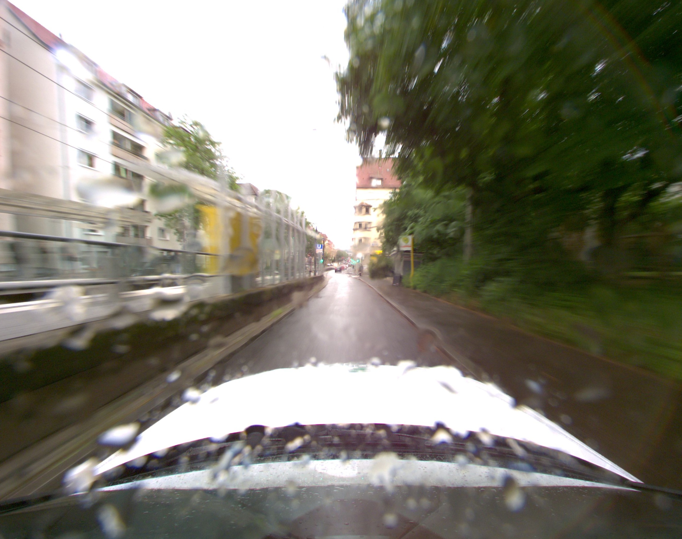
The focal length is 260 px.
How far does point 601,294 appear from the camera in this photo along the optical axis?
208 inches

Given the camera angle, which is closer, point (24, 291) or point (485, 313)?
point (485, 313)

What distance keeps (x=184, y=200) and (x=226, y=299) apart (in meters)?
2.29

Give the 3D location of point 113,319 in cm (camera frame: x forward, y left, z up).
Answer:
(282, 257, -56)

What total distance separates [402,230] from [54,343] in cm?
1644

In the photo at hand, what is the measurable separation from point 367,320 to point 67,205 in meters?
13.6

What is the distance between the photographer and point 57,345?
220 centimetres

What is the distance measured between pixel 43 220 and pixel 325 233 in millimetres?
27604

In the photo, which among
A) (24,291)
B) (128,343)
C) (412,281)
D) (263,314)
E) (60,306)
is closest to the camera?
(128,343)

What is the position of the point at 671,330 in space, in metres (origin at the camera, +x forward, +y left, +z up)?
(3.65, -4.65, -0.88)

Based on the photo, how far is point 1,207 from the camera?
31.6ft

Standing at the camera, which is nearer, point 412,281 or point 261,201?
point 261,201

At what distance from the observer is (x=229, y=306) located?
5.25 meters

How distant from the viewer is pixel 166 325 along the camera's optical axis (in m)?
3.46

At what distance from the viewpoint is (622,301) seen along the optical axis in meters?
4.70

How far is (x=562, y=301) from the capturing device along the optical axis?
547 centimetres

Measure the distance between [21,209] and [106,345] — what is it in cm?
1340

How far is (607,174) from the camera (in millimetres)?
4368

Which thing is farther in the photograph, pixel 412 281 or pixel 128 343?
pixel 412 281

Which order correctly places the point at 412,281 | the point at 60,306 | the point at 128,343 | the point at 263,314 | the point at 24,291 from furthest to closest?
1. the point at 412,281
2. the point at 24,291
3. the point at 263,314
4. the point at 60,306
5. the point at 128,343

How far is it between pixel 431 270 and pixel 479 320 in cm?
722

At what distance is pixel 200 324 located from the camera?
4416 mm

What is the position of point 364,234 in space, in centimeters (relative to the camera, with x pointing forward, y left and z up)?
(5101, -368, 660)
